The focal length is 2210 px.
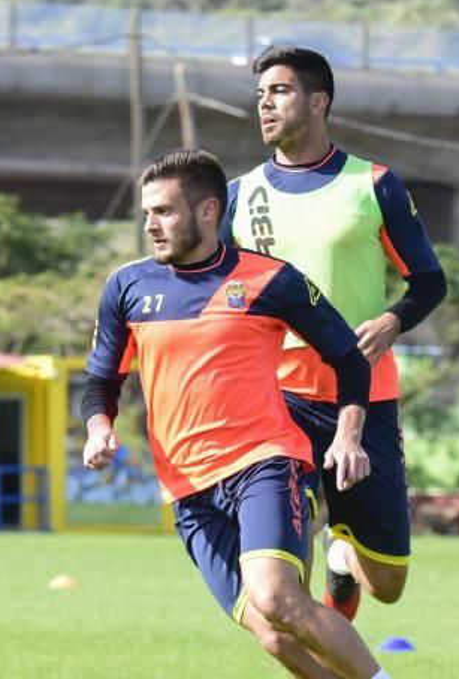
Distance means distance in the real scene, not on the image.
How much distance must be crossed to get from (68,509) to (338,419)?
30.2 m

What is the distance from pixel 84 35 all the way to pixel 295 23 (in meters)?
4.70

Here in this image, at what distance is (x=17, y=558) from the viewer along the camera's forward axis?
26622mm

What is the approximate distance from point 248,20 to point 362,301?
4281 centimetres

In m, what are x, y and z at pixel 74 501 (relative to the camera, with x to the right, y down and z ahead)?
(-2.65, 2.76, 37.59)

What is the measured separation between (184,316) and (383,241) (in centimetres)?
114

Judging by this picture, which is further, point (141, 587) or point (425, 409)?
point (425, 409)

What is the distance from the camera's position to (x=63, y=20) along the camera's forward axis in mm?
49855

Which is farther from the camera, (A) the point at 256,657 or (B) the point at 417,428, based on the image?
(B) the point at 417,428

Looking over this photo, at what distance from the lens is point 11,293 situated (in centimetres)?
4525

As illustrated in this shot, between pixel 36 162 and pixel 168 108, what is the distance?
3.20 meters

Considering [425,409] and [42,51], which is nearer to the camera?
[425,409]

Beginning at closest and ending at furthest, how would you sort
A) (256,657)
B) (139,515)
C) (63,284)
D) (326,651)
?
(326,651) → (256,657) → (139,515) → (63,284)

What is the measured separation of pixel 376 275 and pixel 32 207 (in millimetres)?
47652

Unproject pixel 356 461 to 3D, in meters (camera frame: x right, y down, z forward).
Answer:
(0.42, 0.40, 7.23)

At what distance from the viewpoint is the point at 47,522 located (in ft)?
122

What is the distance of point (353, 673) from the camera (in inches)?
284

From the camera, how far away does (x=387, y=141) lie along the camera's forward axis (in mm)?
52688

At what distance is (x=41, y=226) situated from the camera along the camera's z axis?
50.2m

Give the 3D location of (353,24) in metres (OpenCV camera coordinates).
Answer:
(2.94, -7.45, 52.50)

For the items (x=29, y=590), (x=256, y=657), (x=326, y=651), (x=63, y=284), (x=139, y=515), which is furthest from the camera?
(x=63, y=284)

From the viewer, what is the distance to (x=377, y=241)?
8147 mm

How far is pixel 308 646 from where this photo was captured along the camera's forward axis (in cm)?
719
